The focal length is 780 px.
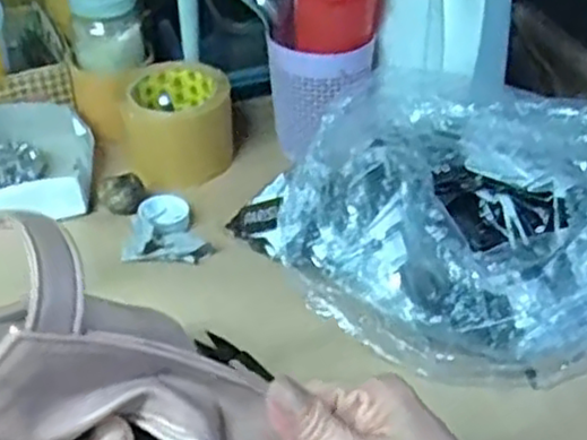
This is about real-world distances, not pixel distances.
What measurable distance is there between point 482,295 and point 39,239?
30.6 centimetres

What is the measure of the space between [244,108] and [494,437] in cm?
46.1

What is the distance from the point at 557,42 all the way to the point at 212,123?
1.723 feet

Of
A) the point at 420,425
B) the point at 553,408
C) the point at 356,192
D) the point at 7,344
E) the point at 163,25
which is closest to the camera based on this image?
the point at 7,344

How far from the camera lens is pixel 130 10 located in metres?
0.735

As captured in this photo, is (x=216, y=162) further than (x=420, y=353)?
Yes

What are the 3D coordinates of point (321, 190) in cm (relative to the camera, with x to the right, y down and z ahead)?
(2.1, -2.2, 58.8)

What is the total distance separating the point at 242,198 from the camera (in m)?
0.706

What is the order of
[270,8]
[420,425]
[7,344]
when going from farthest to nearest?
[270,8] > [420,425] > [7,344]

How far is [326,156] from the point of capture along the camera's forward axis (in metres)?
0.587

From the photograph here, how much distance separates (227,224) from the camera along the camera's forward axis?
67.2 centimetres

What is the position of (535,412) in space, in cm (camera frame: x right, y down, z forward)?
(16.5, 13.1, 52.4)

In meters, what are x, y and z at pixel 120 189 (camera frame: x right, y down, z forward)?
(-0.149, -0.026, 0.672)

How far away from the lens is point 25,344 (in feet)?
0.869

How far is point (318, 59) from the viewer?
0.687 meters

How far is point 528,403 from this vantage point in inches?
20.67

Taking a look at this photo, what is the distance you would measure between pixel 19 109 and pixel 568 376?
561 mm

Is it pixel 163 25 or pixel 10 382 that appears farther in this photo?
pixel 163 25

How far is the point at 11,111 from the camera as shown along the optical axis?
767 millimetres

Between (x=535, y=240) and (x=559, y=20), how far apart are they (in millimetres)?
521

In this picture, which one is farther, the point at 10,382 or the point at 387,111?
the point at 387,111

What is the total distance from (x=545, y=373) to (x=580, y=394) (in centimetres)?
2.7

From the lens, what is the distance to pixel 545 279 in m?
0.557
